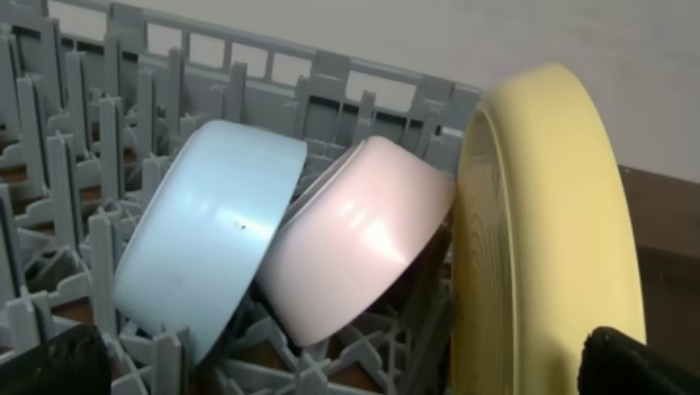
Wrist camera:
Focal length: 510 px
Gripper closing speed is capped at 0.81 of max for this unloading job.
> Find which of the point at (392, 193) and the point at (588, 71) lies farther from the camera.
the point at (588, 71)
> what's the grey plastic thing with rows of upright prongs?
a dish rack
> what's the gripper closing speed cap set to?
It's capped at 0.81 of max.
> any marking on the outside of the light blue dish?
Yes, there's a small dark speck on its side.
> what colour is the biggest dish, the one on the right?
pale yellow
